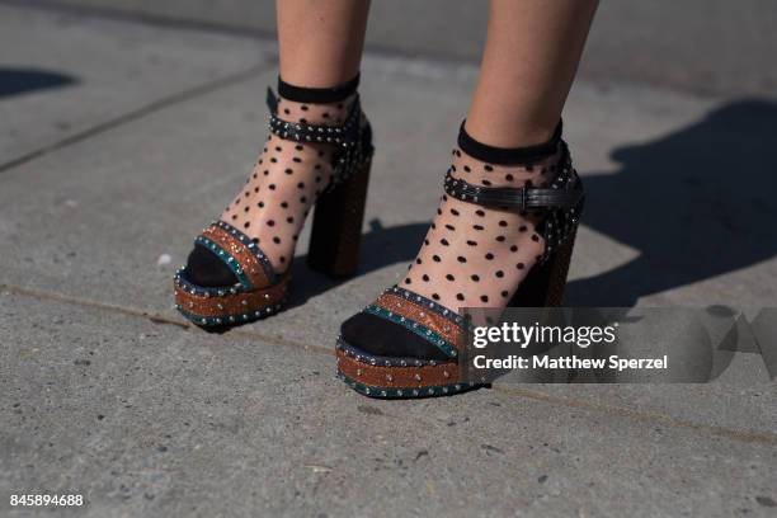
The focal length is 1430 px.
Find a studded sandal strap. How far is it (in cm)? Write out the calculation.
Position in the image: (239, 255)
Endpoints: (206, 227), (271, 285)
Size in the image = √((271 − 206)² + (285 − 227)²) = 87 px
Physical size ≈ 6.6 cm
Depth = focal length × physical size ÷ size in the image = 1430 × 6.6 ÷ 87 = 108.5 cm
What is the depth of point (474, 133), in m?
1.019
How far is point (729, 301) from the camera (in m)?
1.198
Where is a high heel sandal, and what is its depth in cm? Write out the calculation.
Position in the image: (444, 320)
Endpoints: (358, 391), (579, 180)
Size in the image = √((579 − 358)² + (391 − 180)²) = 306 px
Physical size ≈ 21.8 cm
Depth = focal length × physical size ÷ size in the image = 1430 × 21.8 ÷ 306 = 101.9 cm
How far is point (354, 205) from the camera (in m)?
1.178
